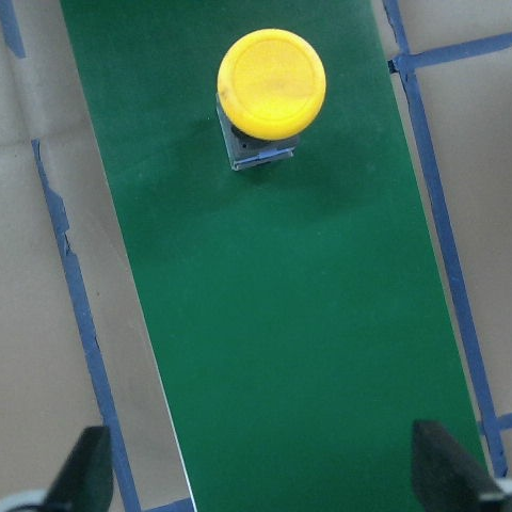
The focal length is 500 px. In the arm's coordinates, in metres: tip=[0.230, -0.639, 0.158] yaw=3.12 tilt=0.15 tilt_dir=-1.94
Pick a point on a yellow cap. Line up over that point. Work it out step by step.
Yellow cap: pixel (270, 77)
Going straight down, the gripper lands at: (237, 377)
Error right in the image ≈ 0.010 m
Error up in the image ≈ 0.128 m
Image right, in the arm's axes = (cos(yaw), sin(yaw)) = (cos(3.12), sin(3.12)) = (-1.000, 0.022)
Image up, in the arm's axes = (-sin(yaw), cos(yaw)) = (-0.022, -1.000)
Move = error right × image right + error up × image up = 0.010 × (-1.000, 0.022) + 0.128 × (-0.022, -1.000) = (-0.013, -0.128) m
Target = tip + move = (0.230, -0.639) + (-0.013, -0.128) = (0.217, -0.767) m
Distance to move = √((-0.013)² + (-0.128)²) = 0.129 m
Lined up before the move (within 0.02 m)? 0.129 ≥ 0.02, so no
